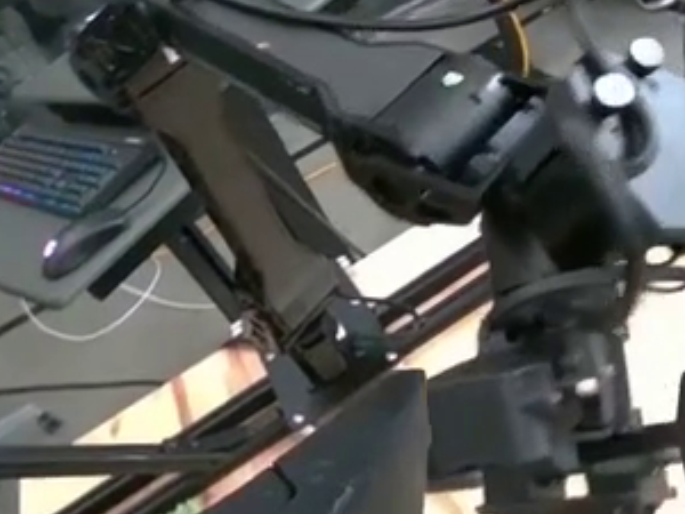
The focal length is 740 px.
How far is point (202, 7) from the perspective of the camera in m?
0.419

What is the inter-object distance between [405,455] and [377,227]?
231.2cm

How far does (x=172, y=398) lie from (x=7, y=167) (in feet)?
2.368

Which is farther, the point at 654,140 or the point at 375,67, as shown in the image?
the point at 375,67

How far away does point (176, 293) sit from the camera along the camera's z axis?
8.728ft

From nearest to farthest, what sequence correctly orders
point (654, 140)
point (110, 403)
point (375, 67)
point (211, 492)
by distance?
1. point (654, 140)
2. point (375, 67)
3. point (211, 492)
4. point (110, 403)

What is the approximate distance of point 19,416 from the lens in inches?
96.56

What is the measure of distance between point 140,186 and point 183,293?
1.499m

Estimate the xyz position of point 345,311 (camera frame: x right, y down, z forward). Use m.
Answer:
(0.006, 0.055, 0.755)

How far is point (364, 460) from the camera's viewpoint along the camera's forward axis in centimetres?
7.6

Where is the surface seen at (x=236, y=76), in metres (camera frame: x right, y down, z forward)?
(-0.053, -0.094, 0.406)

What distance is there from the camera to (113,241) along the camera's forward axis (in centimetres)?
109.4

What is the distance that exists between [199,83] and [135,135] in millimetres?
775

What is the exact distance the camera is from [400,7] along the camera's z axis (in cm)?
364.2

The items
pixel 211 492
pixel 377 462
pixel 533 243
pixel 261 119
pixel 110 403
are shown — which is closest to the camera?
pixel 377 462

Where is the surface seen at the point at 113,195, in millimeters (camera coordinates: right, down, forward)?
(-321, -88, 1158)

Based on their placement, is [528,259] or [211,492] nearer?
[528,259]

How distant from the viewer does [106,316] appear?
2.759 meters

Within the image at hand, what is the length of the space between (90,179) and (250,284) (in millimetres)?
625

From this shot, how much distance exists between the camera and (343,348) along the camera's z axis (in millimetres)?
737

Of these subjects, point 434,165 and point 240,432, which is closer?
point 434,165

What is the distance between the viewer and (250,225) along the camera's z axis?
0.614m

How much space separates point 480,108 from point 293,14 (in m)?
0.126
